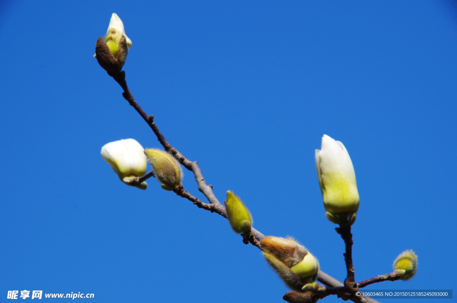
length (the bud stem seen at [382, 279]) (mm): 33
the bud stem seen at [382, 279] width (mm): 5
